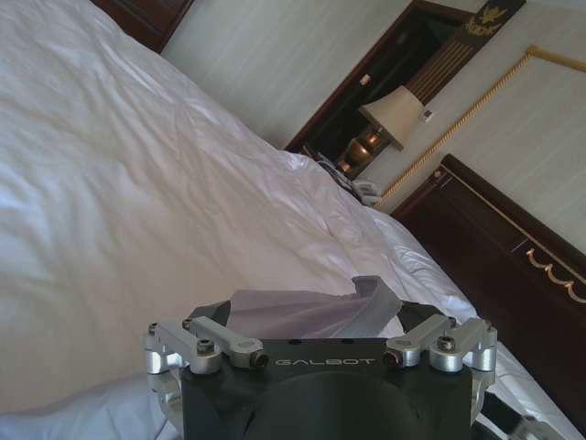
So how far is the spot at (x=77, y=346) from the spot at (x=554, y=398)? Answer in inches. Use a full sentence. The spot at (x=77, y=346) and the spot at (x=554, y=398) sit about 71.7 inches from each other.
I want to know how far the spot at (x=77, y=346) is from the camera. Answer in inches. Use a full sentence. The picture puts the spot at (x=77, y=346) at a depth of 13.5 inches.
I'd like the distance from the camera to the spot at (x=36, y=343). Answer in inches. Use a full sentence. The range from the camera to the spot at (x=36, y=343) is 12.5 inches.
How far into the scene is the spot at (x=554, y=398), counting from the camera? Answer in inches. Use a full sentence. The spot at (x=554, y=398) appears at a camera distance of 58.5 inches.
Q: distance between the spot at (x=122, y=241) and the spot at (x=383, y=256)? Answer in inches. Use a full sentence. The real-world distance between the spot at (x=122, y=241) and the spot at (x=383, y=256) is approximately 37.5 inches.
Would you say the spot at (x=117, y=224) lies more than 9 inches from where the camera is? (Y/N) Y.
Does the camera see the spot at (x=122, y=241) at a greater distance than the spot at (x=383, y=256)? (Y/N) N.
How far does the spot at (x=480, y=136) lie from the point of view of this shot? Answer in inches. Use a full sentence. From the viewpoint of this photo, the spot at (x=480, y=136) is 90.6 inches away.
